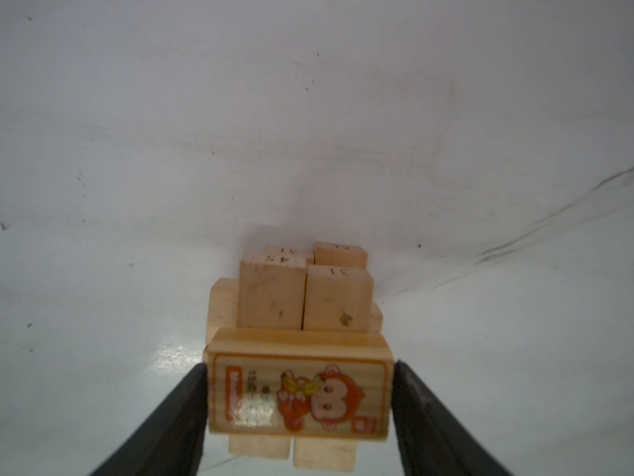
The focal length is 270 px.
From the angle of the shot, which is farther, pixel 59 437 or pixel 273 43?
pixel 59 437

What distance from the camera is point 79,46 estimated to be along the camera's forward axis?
0.385 feet

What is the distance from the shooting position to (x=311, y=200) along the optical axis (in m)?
0.136

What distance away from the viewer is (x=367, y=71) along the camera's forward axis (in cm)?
12.7

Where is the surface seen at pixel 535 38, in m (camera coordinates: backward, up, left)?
(-0.128, 0.088, -0.102)

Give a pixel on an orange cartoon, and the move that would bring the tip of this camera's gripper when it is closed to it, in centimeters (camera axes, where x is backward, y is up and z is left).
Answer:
(298, 396), offset (0.8, -0.2, -0.1)

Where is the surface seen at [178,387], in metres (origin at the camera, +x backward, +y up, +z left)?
(-0.080, -0.042, 0.042)

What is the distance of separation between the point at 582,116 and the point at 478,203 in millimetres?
61

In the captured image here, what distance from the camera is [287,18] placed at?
121 millimetres

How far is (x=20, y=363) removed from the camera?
14.3 centimetres

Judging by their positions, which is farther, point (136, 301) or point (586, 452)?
point (586, 452)

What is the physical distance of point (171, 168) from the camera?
0.129m

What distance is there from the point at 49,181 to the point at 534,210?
24.9cm

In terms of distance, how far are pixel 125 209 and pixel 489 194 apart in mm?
187

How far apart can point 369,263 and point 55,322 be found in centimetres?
17.5

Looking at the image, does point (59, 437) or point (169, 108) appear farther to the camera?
point (59, 437)

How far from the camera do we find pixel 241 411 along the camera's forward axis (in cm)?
8.9

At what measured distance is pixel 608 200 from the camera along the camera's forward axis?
143mm
